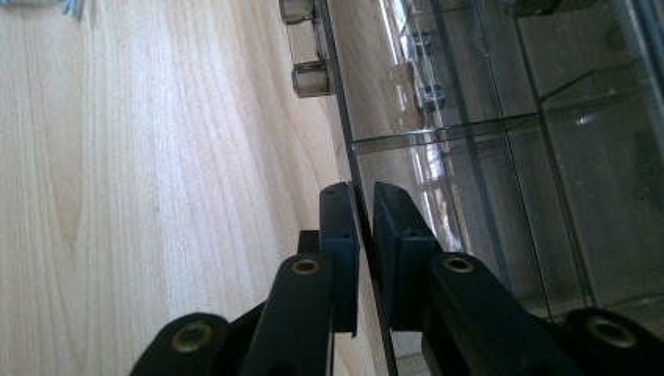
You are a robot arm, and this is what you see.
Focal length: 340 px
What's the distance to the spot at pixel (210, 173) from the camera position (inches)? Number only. 6.2
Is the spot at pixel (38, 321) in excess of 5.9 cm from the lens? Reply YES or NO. YES
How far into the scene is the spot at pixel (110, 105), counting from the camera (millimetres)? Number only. 158
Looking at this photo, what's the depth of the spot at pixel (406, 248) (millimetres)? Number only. 74
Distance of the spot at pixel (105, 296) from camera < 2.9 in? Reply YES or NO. NO
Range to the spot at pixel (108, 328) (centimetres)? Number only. 14.7
